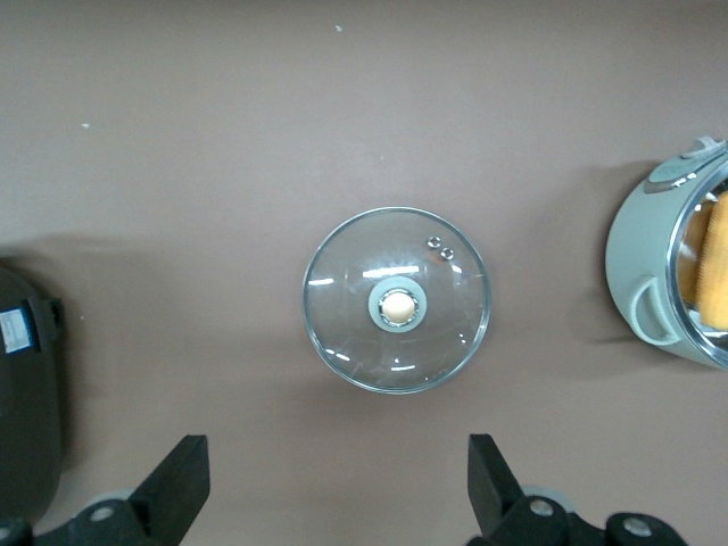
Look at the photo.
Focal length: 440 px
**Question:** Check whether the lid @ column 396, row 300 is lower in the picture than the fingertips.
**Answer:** no

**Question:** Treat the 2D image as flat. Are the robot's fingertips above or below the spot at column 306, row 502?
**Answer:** above

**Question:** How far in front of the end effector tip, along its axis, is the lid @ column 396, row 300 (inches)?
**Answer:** 13.4 inches

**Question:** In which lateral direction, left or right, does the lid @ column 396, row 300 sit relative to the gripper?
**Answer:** right

